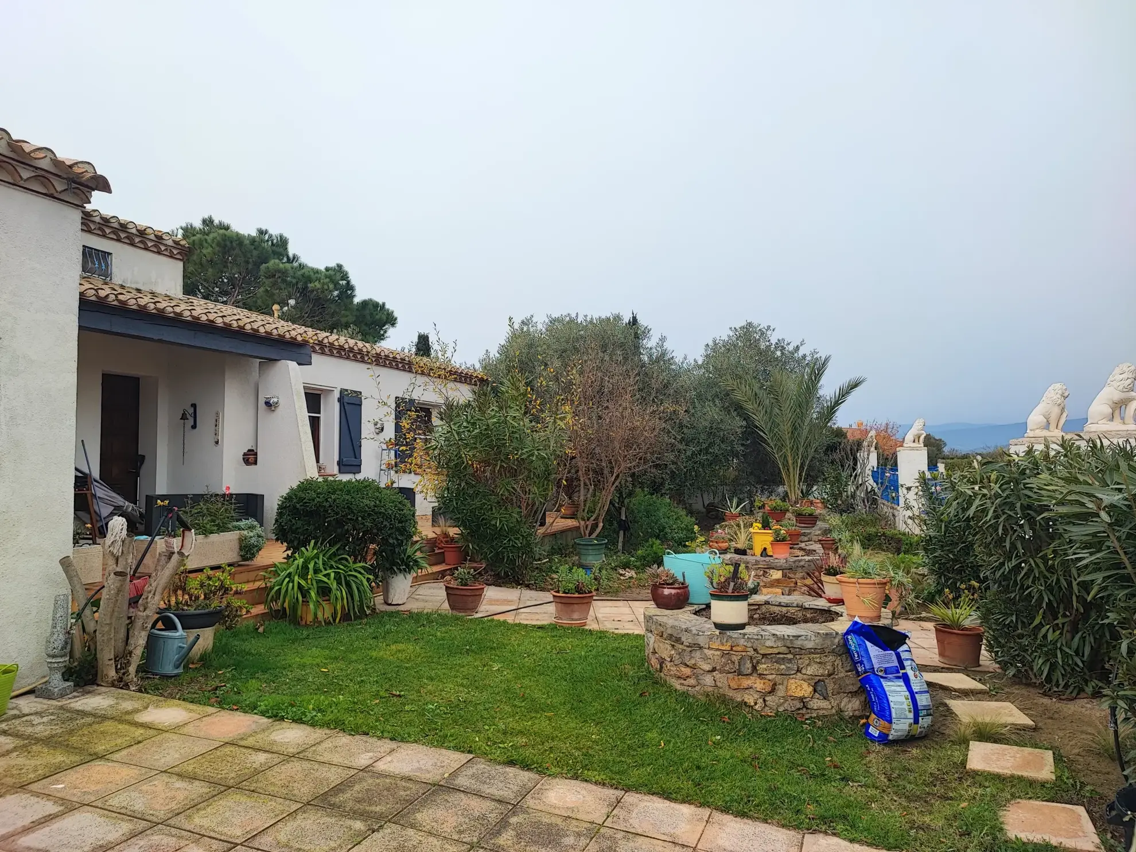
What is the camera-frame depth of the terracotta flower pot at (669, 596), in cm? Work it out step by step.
Edges: (651, 596), (689, 597)
Physical span across the line of sight ~ 36.3 cm
Apparent span = sqrt((689 - 651)**2 + (597 - 596)**2) = 38 px
Focal length ~ 670 px
Depth = focal length * physical span / apparent span = 670 * 36.3 / 38 = 640.0 cm
